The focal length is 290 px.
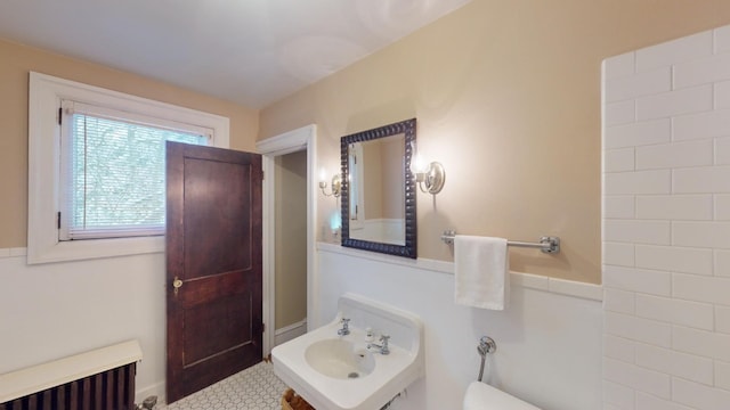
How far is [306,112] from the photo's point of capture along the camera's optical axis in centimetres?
224

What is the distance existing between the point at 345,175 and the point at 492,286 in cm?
112

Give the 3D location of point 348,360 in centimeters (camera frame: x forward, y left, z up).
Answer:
(171, 10, -93)

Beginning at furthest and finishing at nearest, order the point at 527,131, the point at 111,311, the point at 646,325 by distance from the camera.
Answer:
the point at 111,311, the point at 527,131, the point at 646,325

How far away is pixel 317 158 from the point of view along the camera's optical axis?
2.13 metres

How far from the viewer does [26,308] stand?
1721 mm

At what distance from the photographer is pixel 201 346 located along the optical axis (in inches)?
89.6

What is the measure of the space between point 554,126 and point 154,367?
2.99m

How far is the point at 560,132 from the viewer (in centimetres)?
109

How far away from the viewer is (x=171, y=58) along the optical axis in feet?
6.03

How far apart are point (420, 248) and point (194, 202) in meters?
1.78

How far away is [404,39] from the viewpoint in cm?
158

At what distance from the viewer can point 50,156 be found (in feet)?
5.82

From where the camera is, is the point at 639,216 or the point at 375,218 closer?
the point at 639,216

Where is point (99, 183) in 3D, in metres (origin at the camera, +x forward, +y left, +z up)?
(1.97, 1.82, 0.14)

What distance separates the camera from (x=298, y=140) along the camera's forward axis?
229 cm

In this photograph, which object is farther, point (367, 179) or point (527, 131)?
point (367, 179)

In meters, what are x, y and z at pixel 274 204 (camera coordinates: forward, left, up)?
(2.80, 0.89, 0.01)

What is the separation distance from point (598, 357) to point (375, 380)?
2.85 ft

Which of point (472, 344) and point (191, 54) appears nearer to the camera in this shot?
point (472, 344)

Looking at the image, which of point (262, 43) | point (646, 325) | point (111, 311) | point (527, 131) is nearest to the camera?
point (646, 325)

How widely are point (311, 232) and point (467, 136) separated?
1330 mm

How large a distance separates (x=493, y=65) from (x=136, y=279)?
104 inches
